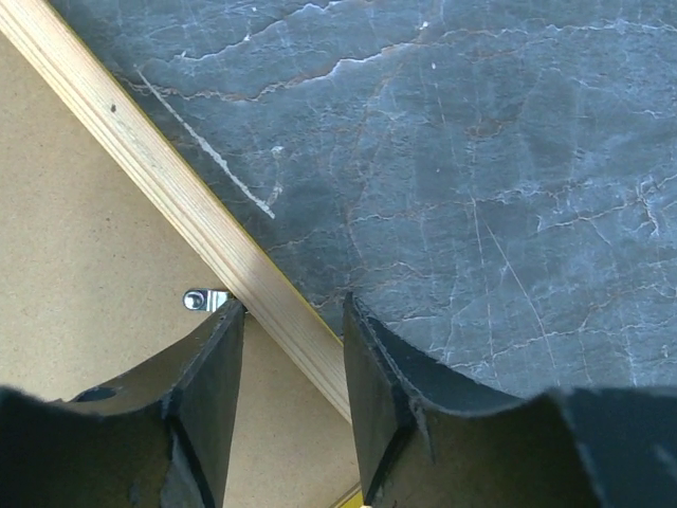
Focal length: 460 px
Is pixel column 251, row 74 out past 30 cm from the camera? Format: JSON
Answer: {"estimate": false}
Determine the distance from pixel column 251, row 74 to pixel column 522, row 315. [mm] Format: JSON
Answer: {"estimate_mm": 135}
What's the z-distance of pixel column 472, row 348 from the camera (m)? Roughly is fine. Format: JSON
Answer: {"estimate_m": 0.18}
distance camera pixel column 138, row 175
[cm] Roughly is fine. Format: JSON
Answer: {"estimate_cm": 13}
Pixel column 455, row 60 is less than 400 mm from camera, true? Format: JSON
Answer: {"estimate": true}
